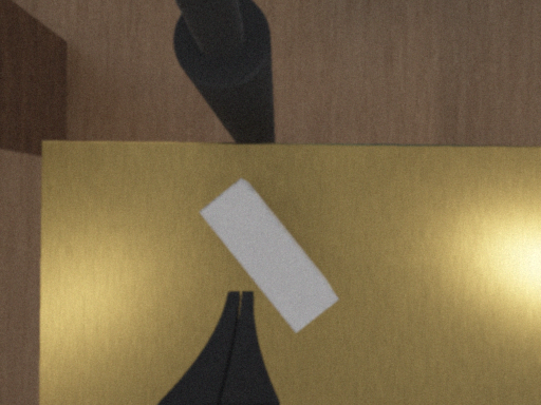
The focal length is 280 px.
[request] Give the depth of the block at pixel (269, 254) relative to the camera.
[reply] The range from the camera to the block at pixel (269, 254) is 20.9 cm.
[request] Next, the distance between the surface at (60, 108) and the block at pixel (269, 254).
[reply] The estimated distance from the block at pixel (269, 254) to the surface at (60, 108) is 133.1 cm.
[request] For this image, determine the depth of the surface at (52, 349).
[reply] The camera is separated from the surface at (52, 349) by 27.6 cm.
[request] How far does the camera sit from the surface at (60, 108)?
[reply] The estimated depth of the surface at (60, 108) from the camera is 113.2 cm.
